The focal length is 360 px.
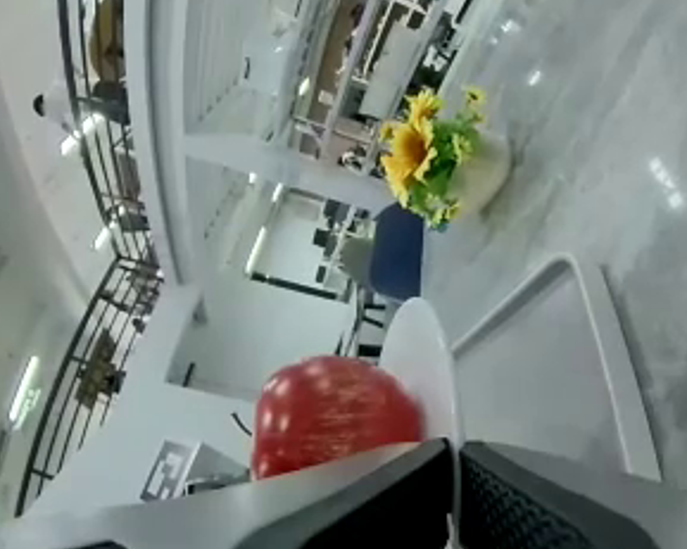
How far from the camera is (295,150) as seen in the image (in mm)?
3243

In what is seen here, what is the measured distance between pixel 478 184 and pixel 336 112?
2573mm

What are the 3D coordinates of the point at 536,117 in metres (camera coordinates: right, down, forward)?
(0.253, -0.220, 0.418)

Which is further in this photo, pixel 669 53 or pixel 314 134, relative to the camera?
pixel 314 134

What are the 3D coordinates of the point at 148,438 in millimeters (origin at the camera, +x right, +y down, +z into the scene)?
(-1640, 1300, 2811)

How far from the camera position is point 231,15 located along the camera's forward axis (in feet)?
10.06

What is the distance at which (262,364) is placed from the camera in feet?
16.04

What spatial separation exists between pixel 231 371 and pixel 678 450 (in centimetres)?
513.1

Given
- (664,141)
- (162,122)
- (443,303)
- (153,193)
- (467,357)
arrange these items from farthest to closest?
(153,193)
(162,122)
(443,303)
(467,357)
(664,141)

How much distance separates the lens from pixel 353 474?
0.09 m

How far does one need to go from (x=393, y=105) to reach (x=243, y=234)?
3.31 meters

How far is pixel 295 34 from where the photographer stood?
2.35 metres

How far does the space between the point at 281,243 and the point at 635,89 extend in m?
5.30

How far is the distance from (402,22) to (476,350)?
105.50 inches

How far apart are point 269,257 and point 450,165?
506.6 centimetres

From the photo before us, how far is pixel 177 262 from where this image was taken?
14.894 feet

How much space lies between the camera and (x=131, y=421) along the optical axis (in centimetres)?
288.5

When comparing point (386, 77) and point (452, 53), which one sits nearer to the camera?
point (386, 77)

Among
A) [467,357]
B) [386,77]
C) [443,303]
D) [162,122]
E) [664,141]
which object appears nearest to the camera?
[664,141]

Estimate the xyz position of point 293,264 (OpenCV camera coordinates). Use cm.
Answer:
(-72.2, -13.5, 534.9)

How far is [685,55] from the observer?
177 mm

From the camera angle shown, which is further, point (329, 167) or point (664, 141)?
point (329, 167)

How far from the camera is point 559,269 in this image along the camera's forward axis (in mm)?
274
